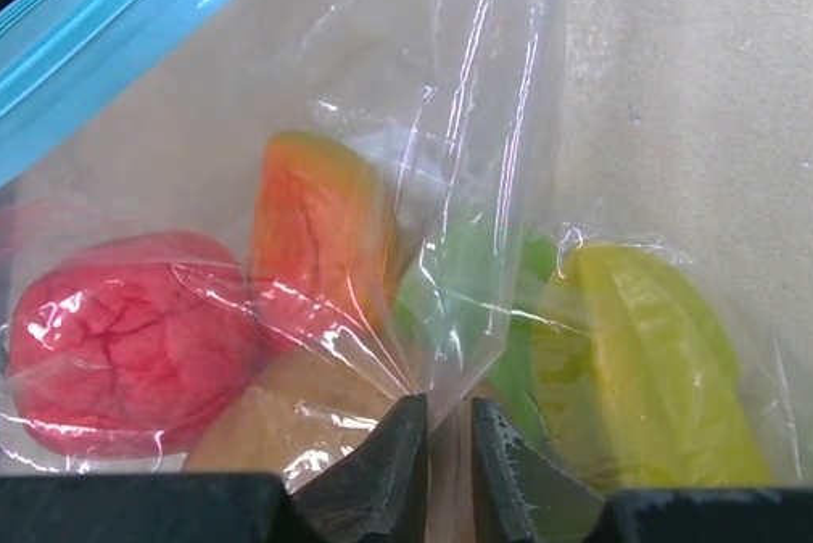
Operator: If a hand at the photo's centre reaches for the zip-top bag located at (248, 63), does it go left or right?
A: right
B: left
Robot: B
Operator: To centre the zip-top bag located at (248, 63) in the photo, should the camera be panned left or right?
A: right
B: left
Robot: B
